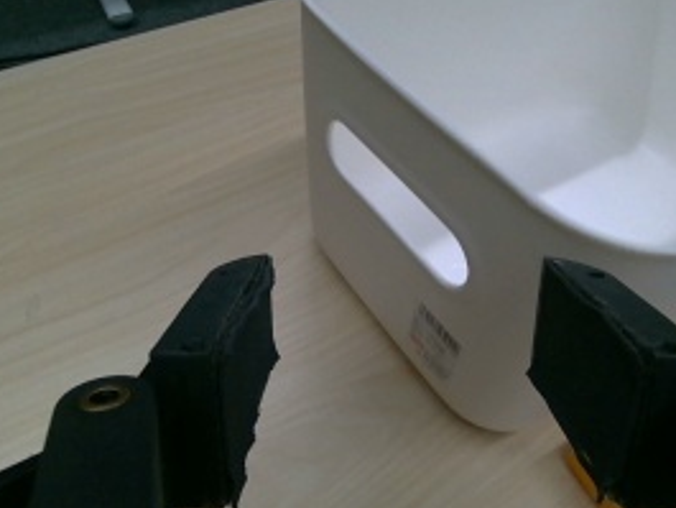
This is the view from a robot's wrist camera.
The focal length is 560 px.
Looking at this photo, is the point at (345, 259) farther from the camera than the point at (29, 90)? Format: JSON

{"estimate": false}

Where along the depth axis is the point at (542, 90), counting from the camera (m)? Format: JSON

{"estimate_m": 0.368}

How far does the point at (325, 435) lie from the point of view of this shot (m)? Format: JSON

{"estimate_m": 0.249}

How far into the scene is the point at (1, 154), counting from the camera (m)? Format: JSON

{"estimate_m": 0.356}

Quick one: depth of the point at (598, 34) (m)? Format: JSON

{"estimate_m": 0.349}

